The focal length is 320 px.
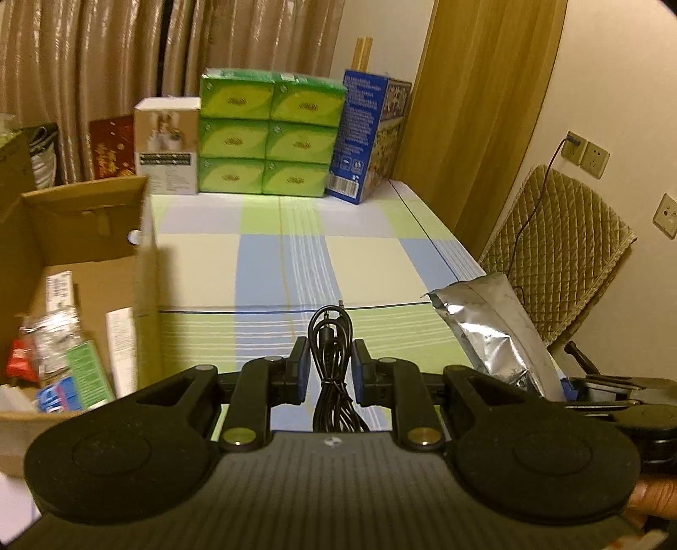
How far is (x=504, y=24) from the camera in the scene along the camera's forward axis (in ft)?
1.967

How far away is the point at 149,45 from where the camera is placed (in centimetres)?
95.3

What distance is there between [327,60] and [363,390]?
158.2 centimetres

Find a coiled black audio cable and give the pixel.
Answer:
[331, 338]

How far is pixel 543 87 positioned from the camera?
75.8 cm

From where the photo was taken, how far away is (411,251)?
22.51 inches

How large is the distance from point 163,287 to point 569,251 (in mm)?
960

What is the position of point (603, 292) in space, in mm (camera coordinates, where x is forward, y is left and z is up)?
(644, -746, -65)

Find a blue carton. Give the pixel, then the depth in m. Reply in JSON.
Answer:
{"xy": [368, 135], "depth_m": 0.589}

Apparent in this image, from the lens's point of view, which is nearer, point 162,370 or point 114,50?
point 162,370

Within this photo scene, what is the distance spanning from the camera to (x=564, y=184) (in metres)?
0.731

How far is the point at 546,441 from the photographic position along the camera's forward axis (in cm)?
4.9

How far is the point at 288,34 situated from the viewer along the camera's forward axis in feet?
3.724

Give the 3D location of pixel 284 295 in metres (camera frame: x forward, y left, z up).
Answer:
(0.423, 0.067, -0.036)

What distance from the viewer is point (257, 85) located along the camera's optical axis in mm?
477

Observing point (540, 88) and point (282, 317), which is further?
point (540, 88)

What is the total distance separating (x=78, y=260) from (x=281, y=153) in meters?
0.416

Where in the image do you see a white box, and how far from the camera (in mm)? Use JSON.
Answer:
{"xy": [167, 143], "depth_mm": 503}

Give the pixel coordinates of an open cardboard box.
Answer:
(143, 270)

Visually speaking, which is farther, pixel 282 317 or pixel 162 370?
pixel 282 317

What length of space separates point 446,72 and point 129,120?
0.755m
